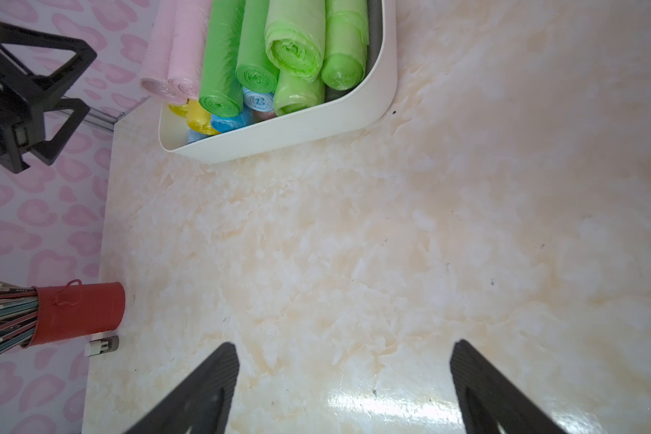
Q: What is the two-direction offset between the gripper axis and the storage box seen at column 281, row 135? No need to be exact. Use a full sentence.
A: The sideways and vertical offset from the gripper's axis to the storage box seen at column 281, row 135 is 0.07 metres to the left and 0.04 metres up.
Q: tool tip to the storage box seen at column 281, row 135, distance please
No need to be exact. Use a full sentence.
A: The gap between the jaw tips and the storage box seen at column 281, row 135 is about 0.26 metres.
